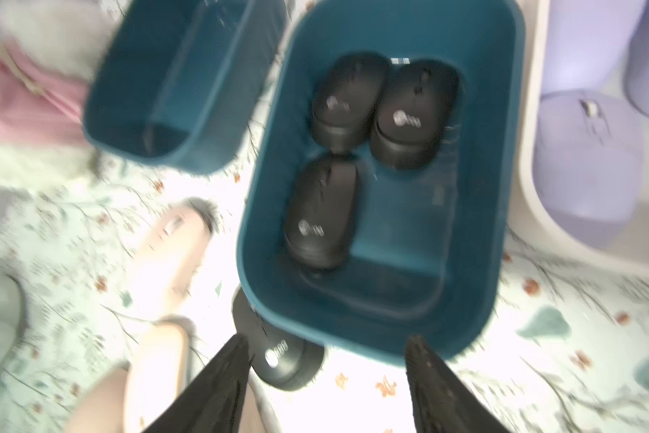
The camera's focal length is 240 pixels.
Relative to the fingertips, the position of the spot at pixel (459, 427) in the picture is lower.
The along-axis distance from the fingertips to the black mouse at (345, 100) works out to 18.2 cm.
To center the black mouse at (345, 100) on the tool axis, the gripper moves 1.5 cm right and 7.5 cm up.
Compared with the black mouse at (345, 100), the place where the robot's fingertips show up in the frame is lower.
